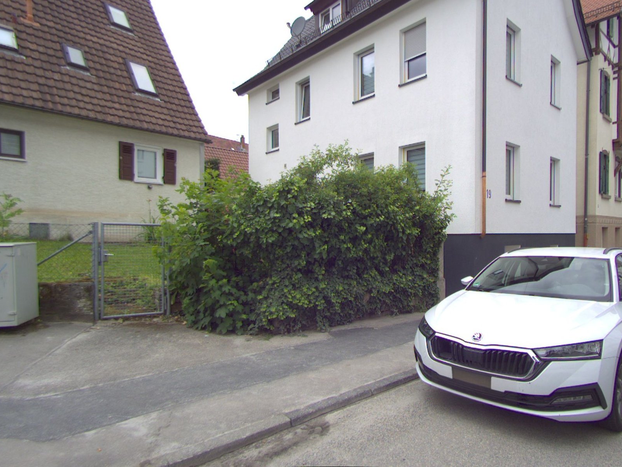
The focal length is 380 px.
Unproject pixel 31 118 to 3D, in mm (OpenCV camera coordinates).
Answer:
(-7393, -2917, 10681)

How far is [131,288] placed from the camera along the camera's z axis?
741cm

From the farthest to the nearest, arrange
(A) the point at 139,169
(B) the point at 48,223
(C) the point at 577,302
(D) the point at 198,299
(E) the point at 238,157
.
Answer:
(E) the point at 238,157 → (A) the point at 139,169 → (B) the point at 48,223 → (D) the point at 198,299 → (C) the point at 577,302

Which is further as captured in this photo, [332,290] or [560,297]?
[332,290]

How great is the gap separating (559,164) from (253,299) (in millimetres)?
11418

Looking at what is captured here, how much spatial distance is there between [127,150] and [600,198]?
1846 centimetres

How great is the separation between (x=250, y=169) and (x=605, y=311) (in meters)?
14.5

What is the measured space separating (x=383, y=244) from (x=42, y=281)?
5485 mm

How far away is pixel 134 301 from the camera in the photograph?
697 cm

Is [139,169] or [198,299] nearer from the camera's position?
[198,299]

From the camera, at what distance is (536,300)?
3.46m

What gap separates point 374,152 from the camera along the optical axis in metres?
10.8

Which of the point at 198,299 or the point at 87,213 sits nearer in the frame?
the point at 198,299

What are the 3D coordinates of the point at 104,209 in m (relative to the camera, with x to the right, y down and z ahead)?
(-6.16, -0.68, 11.90)

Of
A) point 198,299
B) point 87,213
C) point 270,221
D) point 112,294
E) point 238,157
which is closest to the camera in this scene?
point 270,221

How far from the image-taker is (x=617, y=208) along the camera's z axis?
685 inches

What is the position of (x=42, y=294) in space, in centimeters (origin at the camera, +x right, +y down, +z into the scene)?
(-388, 85, 581)

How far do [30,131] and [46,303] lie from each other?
7.01m

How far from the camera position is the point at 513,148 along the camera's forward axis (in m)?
10.1

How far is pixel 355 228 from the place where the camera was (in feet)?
20.6

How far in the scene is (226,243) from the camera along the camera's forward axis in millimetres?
5938

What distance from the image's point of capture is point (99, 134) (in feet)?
38.8

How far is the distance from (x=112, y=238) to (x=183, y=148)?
3787 millimetres
